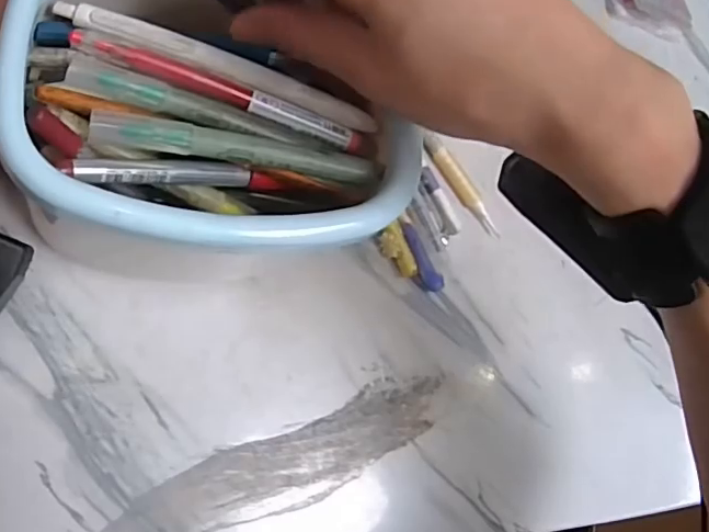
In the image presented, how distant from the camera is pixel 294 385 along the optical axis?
0.348 meters

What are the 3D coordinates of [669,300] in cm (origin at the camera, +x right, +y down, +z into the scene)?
(10.4, 0.8, 20.3)

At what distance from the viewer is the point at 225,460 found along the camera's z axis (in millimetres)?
325

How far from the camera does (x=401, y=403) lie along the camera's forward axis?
1.220 ft

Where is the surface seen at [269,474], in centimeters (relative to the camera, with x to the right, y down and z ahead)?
(-4.1, 10.6, 33.3)

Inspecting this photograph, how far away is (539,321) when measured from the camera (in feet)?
1.377

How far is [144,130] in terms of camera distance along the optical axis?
23.4 centimetres

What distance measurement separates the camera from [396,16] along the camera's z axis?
187 millimetres

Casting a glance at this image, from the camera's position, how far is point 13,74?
20.6 cm

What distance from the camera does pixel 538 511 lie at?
0.398m

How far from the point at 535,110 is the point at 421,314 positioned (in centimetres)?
21.1

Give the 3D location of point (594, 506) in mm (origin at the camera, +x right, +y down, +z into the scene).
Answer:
(171, 152, 417)

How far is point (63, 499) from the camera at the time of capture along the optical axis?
0.287m
